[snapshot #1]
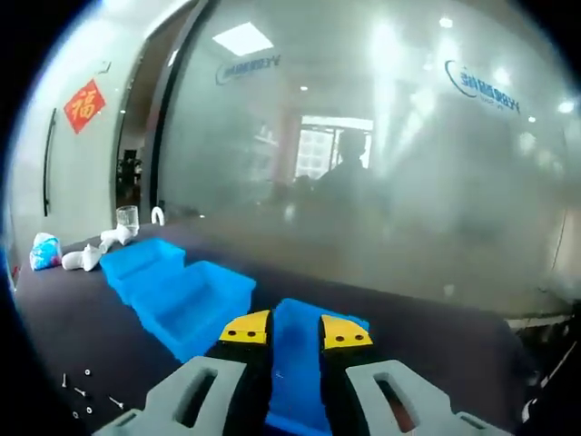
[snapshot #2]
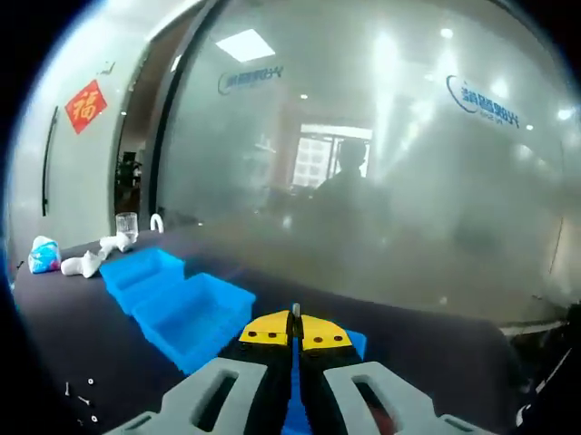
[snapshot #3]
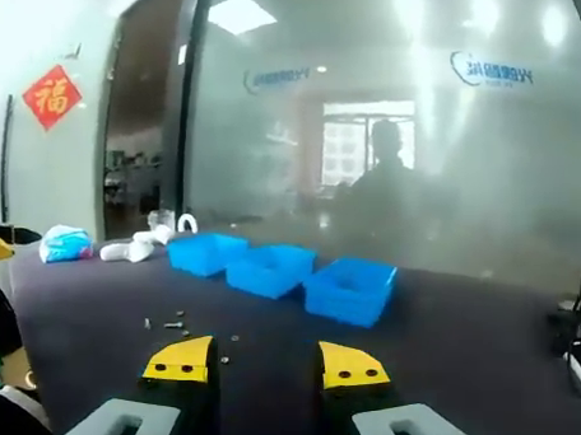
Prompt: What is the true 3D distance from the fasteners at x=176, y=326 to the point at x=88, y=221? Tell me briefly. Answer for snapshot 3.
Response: Approximately 1.628 m.

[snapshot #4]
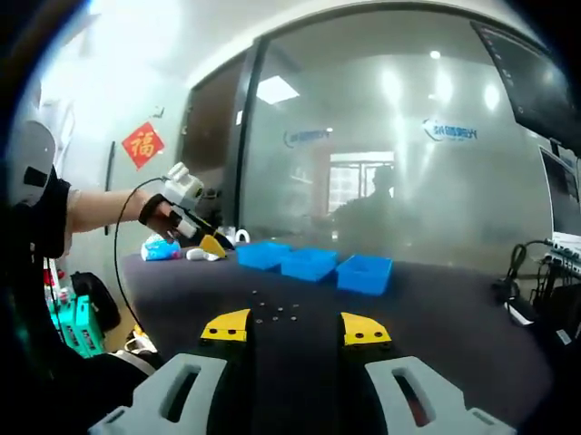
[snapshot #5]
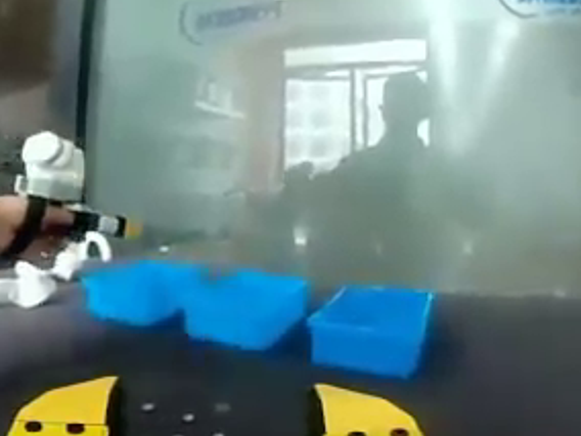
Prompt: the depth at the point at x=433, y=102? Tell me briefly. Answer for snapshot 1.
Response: The point at x=433, y=102 sits about 0.282 m away.

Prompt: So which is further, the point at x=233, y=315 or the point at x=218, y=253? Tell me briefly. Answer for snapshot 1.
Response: The point at x=218, y=253 is deeper.

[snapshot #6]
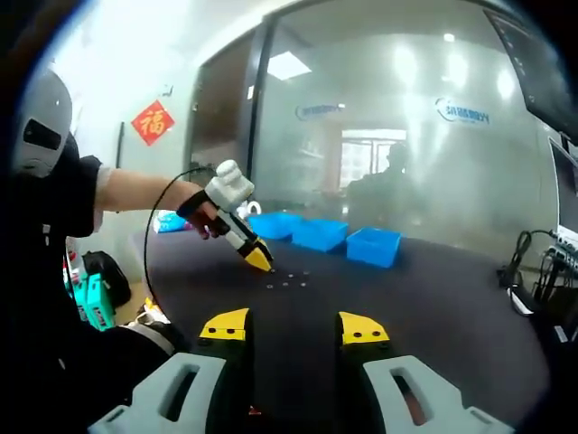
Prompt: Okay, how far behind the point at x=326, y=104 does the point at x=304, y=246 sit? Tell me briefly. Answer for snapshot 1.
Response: Depth difference is 0.091 m.

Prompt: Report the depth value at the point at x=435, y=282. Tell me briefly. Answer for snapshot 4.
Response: Around 0.422 m.

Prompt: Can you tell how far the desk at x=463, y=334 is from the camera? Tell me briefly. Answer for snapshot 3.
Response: It's 0.314 m away.

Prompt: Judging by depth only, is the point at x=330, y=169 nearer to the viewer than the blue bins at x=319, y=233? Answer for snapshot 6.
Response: No.

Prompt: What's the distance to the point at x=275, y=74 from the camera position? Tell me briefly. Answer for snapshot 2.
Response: It's roughly 0.404 m from the lens.

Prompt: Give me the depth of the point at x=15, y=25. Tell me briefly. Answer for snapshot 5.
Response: Looks like 1.144 m.

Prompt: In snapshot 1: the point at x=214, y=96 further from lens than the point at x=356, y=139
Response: Yes.

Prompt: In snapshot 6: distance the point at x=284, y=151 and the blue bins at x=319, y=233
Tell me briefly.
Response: approx 0.590 m

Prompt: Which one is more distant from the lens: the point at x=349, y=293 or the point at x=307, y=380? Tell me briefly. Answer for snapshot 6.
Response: The point at x=349, y=293 is farther.

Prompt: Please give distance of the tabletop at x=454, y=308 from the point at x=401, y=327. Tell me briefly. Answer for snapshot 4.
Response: It comes to 0.148 m.

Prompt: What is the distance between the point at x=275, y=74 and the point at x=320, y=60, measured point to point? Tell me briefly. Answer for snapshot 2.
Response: They're about 0.127 m apart.

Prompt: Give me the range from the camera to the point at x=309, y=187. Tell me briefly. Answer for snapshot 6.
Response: About 0.868 m.

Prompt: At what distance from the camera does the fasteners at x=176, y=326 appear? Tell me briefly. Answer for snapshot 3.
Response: Looks like 0.319 m.

